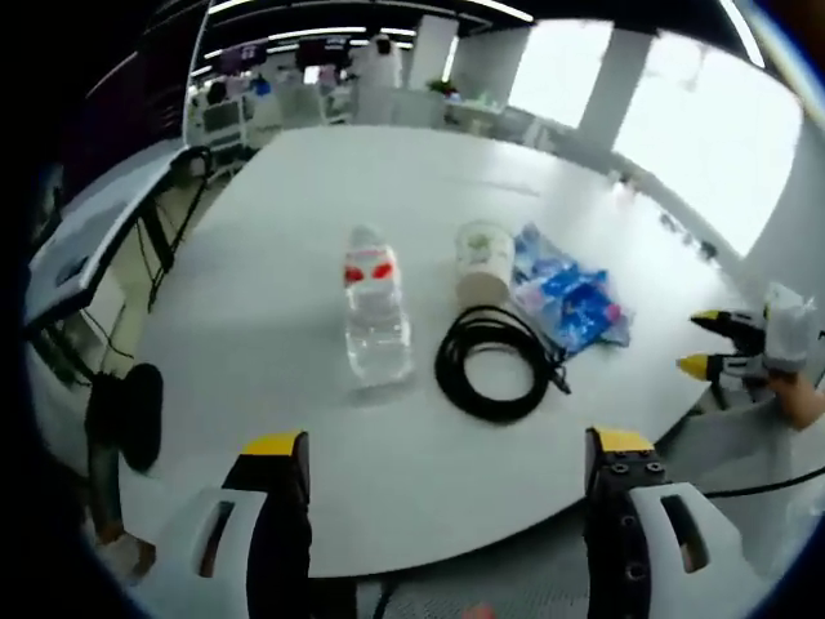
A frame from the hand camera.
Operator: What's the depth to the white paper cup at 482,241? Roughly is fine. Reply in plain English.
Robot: Looks like 11 inches.
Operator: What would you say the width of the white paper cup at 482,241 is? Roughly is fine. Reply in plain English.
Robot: 2 inches, roughly.
